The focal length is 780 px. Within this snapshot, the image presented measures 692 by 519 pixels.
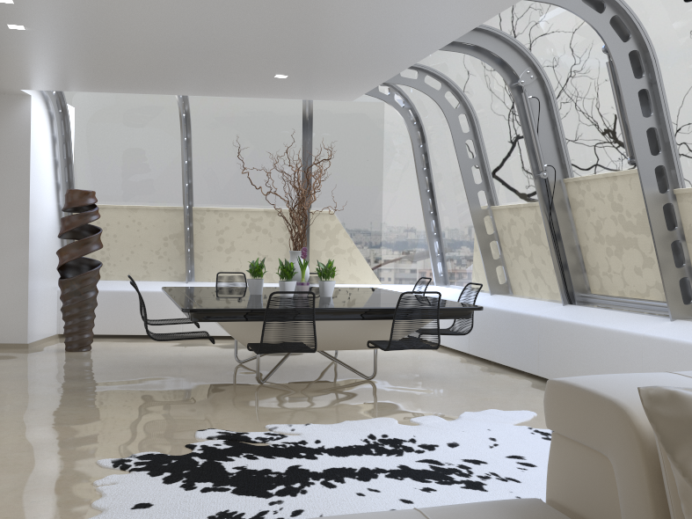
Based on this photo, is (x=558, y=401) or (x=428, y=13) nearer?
(x=558, y=401)

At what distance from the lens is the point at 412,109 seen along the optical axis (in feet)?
32.6

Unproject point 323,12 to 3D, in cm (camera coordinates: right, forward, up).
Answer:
(-16, 554, 175)

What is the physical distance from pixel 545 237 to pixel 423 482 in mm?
4303

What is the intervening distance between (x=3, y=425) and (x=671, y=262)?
16.2 ft

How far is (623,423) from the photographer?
2.06 m

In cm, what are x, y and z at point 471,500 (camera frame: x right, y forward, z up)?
(62, 381, -118)

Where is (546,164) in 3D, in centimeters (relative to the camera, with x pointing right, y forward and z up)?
(187, 719, 89)

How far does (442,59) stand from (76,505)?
19.3 feet

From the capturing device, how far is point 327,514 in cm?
361

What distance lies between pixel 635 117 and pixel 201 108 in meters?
5.87

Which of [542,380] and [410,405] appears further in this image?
[542,380]

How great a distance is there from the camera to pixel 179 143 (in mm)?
10187

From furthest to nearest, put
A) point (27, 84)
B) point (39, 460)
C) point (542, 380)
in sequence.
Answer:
point (27, 84), point (542, 380), point (39, 460)

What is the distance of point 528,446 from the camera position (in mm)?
4859

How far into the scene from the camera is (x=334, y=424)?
5.43 meters

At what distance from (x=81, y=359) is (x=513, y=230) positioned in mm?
4812

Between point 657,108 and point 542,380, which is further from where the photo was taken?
point 542,380

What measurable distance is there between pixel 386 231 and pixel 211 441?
6035 mm

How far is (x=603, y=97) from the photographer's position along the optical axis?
6437mm

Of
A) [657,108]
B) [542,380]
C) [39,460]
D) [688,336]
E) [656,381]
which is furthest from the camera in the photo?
[542,380]

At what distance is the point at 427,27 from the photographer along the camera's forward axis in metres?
5.83

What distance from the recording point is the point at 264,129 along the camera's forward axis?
10152 millimetres
